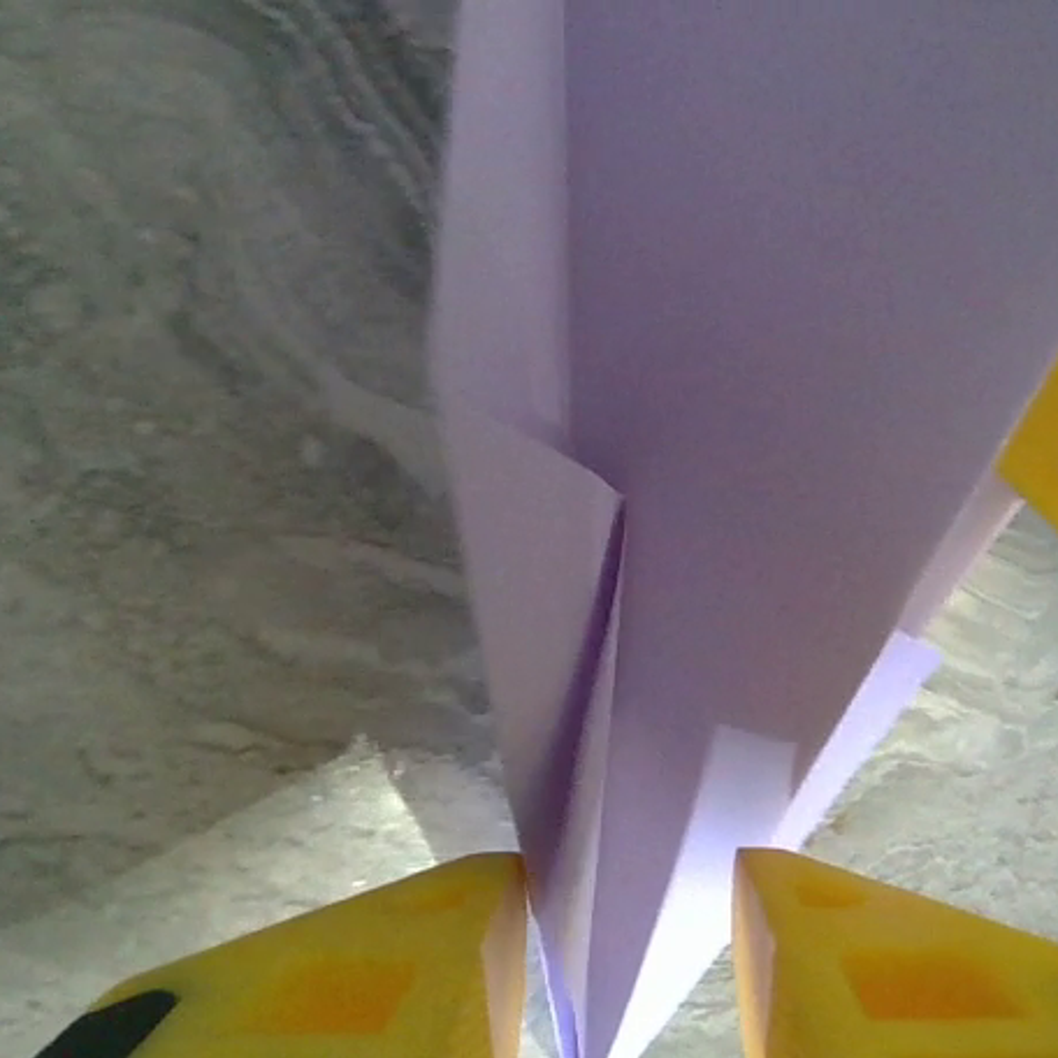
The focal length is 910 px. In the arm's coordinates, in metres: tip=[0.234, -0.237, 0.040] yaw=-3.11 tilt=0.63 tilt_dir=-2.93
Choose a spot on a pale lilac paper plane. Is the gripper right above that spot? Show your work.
Pale lilac paper plane: pixel (773, 254)
Going straight down, the gripper lands at: (496, 778)
Gap right in the picture ≈ 0.025 m
Gap up in the picture ≈ 0.062 m
Picture right, in the arm's axes = (cos(yaw), sin(yaw)) = (cos(-3.11), sin(-3.11)) = (-1.000, -0.032)
Picture up, in the arm's axes = (-sin(yaw), cos(yaw)) = (0.032, -1.000)
Move = gap right * picture right + gap up * picture up = 0.025 * (-1.000, -0.032) + 0.062 * (0.032, -1.000) = (-0.023, -0.063) m
Goal = tip + move = (0.234, -0.237) + (-0.023, -0.063) = (0.211, -0.300) m
Distance to move = sqrt((-0.023)^2 + (-0.063)^2) = 0.067 m
Lined up (within 0.02 m)? 0.067 >= 0.02, so no
